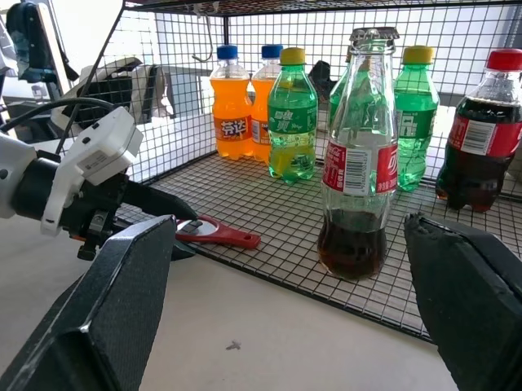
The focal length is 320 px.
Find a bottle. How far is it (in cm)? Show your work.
Pixel: (360, 174)
Edge pixels: (353, 277), (369, 28)
Size in the image = √((369 − 353)² + (277 − 28)²) = 250 px
Real size ≈ 17.7 cm
Depth = focal length × real size ÷ size in the image = 320 × 17.7 ÷ 250 = 22.7 cm
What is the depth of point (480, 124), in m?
0.30
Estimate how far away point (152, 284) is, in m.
0.08
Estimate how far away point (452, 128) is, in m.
0.33
